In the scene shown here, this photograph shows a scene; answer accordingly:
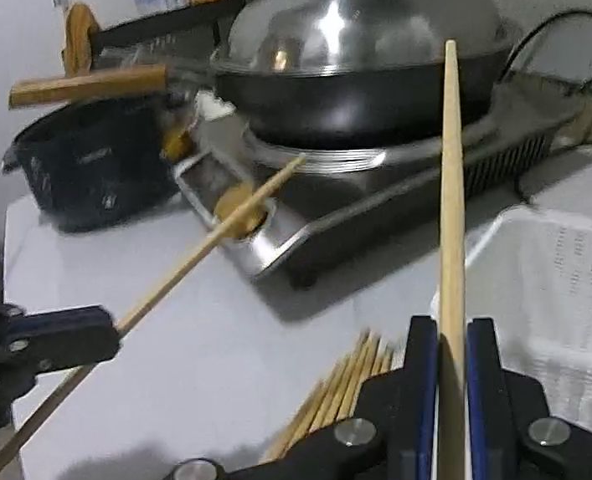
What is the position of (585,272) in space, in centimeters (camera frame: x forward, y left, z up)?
(25.3, -15.9, -2.1)

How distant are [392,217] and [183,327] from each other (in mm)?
206

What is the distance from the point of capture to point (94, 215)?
24.24 inches

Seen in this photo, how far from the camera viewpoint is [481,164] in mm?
450

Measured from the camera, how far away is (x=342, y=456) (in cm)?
7.9

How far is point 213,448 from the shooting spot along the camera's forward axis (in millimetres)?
322

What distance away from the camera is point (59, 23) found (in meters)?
1.372

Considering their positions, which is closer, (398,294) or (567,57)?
(398,294)

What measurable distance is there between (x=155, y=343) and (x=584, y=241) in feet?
1.124

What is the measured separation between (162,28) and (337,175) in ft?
2.482

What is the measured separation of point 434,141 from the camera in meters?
0.431

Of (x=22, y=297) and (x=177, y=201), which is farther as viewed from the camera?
(x=177, y=201)

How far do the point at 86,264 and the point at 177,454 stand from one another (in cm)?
31.3

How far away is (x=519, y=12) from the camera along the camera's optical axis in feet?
1.959

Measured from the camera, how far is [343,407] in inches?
12.64

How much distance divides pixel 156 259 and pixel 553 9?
56.7 centimetres

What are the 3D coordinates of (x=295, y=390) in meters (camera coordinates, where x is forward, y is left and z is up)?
(0.351, 0.004, -0.104)

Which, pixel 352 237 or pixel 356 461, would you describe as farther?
pixel 352 237

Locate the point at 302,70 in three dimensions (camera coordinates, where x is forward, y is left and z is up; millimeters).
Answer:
(392, -1, 132)

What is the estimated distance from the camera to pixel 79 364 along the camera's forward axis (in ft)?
0.694

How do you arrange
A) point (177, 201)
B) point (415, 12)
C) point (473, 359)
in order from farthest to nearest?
point (177, 201) > point (415, 12) > point (473, 359)

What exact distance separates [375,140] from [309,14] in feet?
0.417

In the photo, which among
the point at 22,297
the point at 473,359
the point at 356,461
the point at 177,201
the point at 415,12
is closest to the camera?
the point at 356,461
